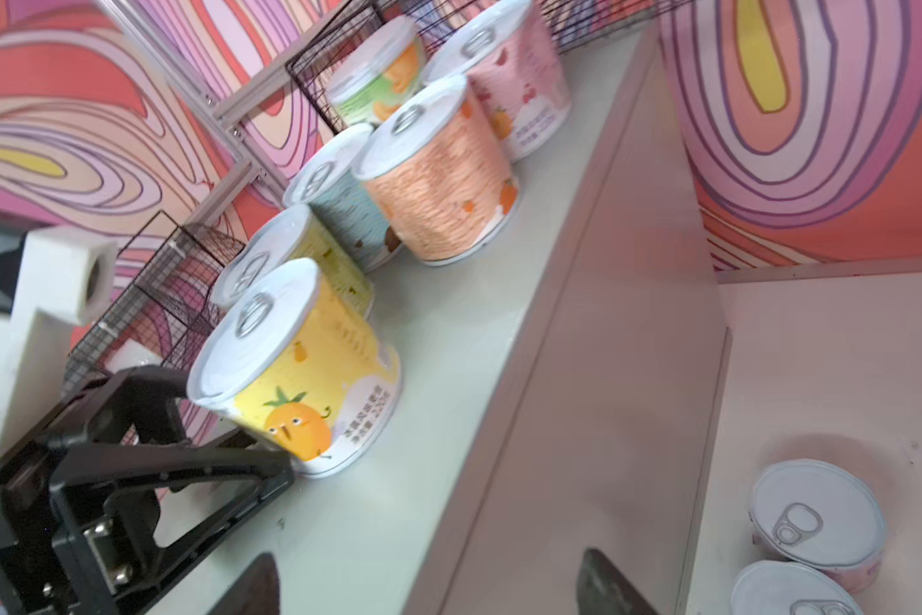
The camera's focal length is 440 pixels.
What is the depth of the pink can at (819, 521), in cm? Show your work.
True size ≈ 7.3 cm
Edges: (799, 562), (845, 471)
Apparent size = √((845 − 799)² + (562 − 471)²) = 102 px
Distance = focal length × true size / apparent size = 440 × 7.3 / 102 = 31.5 cm
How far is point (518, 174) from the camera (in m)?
0.263
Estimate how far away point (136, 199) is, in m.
0.712
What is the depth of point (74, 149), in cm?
65.4
